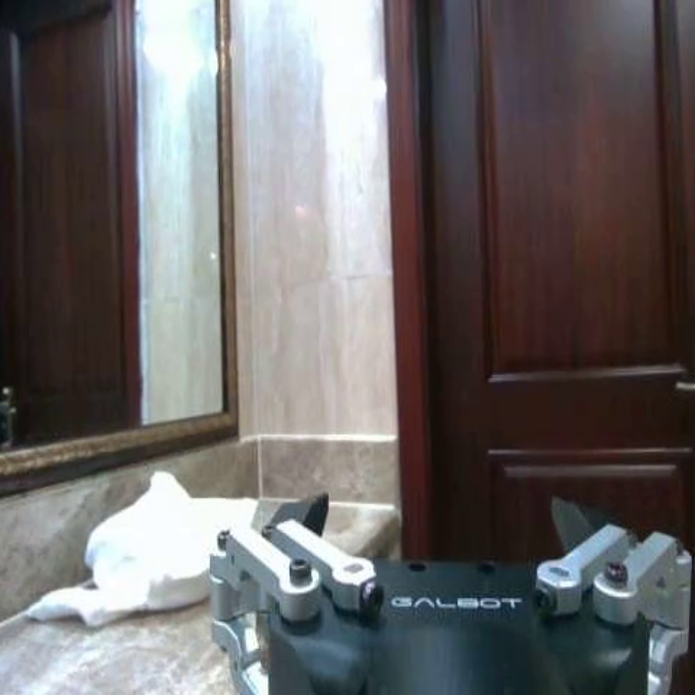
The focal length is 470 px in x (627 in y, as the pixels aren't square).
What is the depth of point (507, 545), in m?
1.120
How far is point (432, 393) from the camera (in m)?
1.103
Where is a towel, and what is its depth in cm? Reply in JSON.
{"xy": [151, 569], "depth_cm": 64.9}
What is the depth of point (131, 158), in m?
1.284
